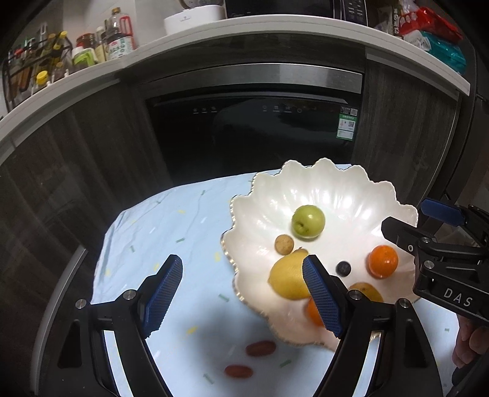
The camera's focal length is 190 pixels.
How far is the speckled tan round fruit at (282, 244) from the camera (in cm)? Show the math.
Real span: about 2.6 cm
Edges: (274, 244), (293, 244)
Span in pixels = 293 - 274 = 19 px
Depth = focal length * real span / span in pixels = 190 * 2.6 / 19 = 26.0 cm
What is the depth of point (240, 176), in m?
0.393
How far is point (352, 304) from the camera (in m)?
0.065
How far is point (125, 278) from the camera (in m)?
0.237
